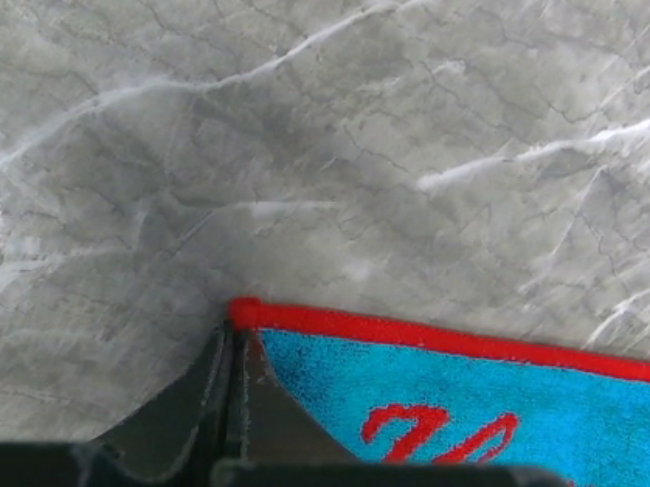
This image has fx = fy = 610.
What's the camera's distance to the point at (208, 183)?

Close to 0.137 m.

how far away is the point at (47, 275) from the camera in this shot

0.130 m, roughly.

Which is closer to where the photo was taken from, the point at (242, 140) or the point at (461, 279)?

The point at (242, 140) is closer to the camera.

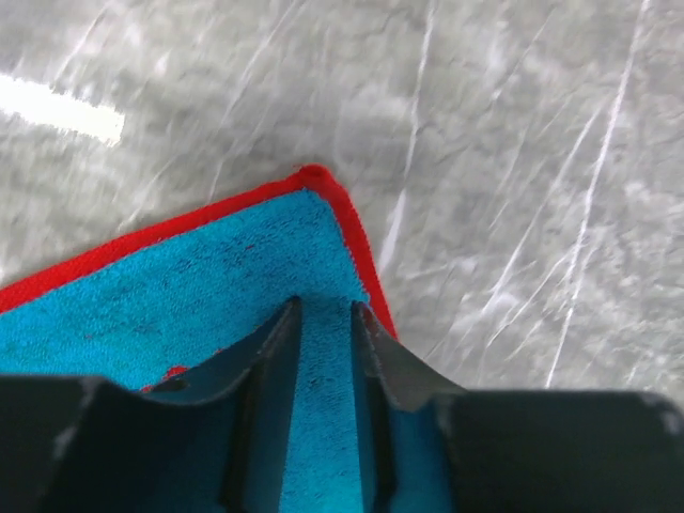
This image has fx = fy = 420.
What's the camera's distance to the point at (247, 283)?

Close to 0.142 m.

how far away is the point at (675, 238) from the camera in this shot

0.219 m, roughly.

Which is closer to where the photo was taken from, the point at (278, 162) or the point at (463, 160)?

The point at (278, 162) is closer to the camera.

